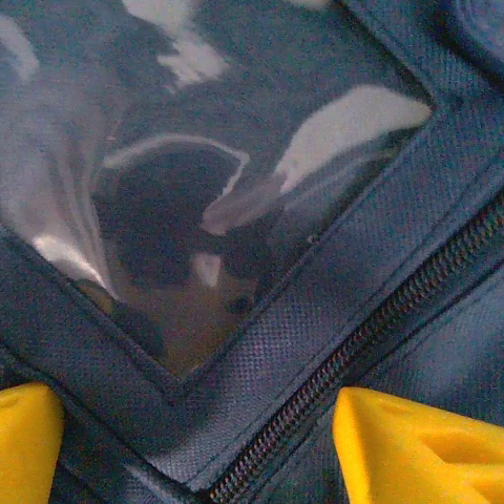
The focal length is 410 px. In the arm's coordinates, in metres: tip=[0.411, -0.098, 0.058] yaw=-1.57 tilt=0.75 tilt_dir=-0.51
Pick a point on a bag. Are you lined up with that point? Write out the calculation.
Bag: at (202, 215)
Going straight down, the gripper lands at: (200, 406)
Gap right in the picture ≈ -0.005 m
Gap up in the picture ≈ 0.042 m
Picture right, in the arm's axes = (cos(yaw), sin(yaw)) = (cos(-1.57), sin(-1.57)) = (0.001, -1.000)
Picture up, in the arm's axes = (-sin(yaw), cos(yaw)) = (1.000, 0.001)
Move = gap right × picture right + gap up × picture up = -0.005 × (0.001, -1.000) + 0.042 × (1.000, 0.001) = (0.042, 0.005) m
Target = tip + move = (0.411, -0.098) + (0.042, 0.005) = (0.453, -0.093) m
Length of the move = √(0.042² + 0.005²) = 0.042 m
Lined up (within 0.02 m)? 0.042 ≥ 0.02, so no
